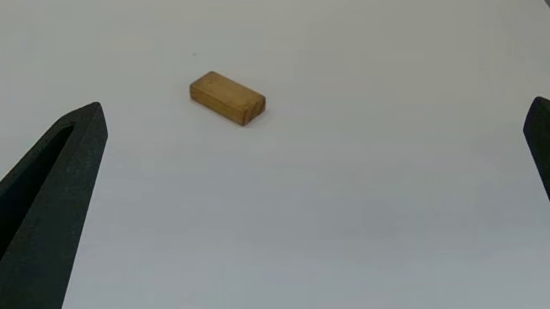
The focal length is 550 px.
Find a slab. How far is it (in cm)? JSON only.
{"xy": [226, 98], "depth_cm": 43.4}
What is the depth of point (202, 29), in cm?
55.0
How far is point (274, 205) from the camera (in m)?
0.38
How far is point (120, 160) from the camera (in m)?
0.41
